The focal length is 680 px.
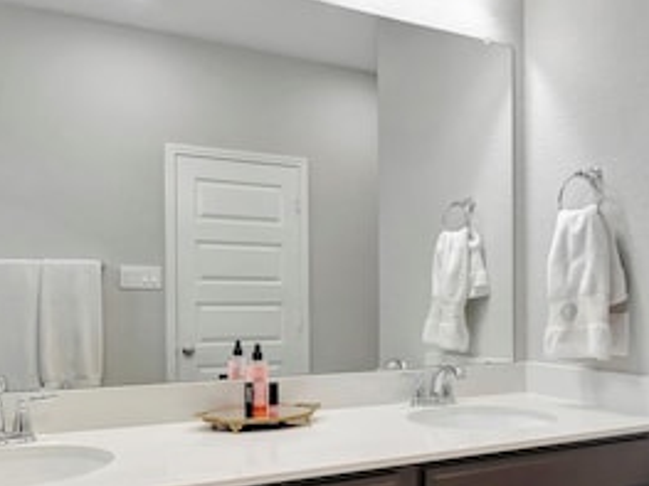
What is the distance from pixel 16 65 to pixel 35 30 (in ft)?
0.34

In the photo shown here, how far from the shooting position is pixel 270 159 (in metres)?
1.97

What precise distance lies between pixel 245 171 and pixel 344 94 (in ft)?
1.32

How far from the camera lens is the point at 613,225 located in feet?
6.52

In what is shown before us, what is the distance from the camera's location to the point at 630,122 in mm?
1963

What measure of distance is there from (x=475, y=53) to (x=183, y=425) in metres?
1.53

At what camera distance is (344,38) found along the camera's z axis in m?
2.12

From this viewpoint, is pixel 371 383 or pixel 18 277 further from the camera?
pixel 371 383

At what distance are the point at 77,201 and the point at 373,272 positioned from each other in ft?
2.88

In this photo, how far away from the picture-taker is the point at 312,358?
6.46 ft

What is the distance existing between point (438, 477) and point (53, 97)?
1292 mm

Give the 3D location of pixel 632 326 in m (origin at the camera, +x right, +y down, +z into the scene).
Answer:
(0.88, 0.25, 1.90)

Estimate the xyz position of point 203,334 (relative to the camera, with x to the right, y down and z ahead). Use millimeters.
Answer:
(-327, 256, 1841)

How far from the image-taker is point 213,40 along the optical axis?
1.93 m

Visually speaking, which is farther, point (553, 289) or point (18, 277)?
point (553, 289)

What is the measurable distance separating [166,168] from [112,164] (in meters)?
0.14

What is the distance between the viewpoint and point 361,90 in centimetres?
212

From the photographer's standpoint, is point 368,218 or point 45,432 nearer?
point 45,432

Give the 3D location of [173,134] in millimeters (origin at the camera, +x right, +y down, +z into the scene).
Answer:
(-399, -280, 1857)

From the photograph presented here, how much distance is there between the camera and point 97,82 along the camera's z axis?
5.84 ft

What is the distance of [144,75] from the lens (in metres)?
1.84
